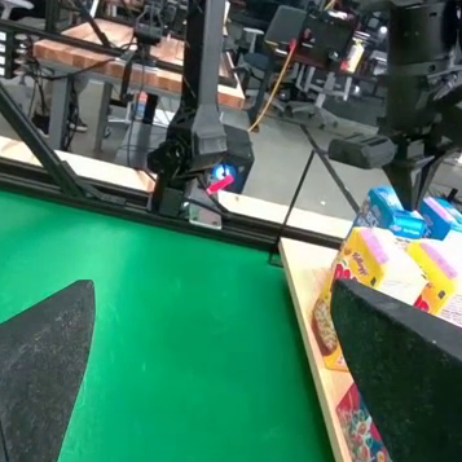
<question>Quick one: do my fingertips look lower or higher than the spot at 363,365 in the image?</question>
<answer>higher</answer>
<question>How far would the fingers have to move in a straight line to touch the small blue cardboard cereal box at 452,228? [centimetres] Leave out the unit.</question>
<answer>45.0</answer>
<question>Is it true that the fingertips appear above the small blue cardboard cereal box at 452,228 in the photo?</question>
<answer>no</answer>
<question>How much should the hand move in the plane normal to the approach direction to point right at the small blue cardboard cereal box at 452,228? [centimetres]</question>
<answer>right 28.3, down 10.5</answer>
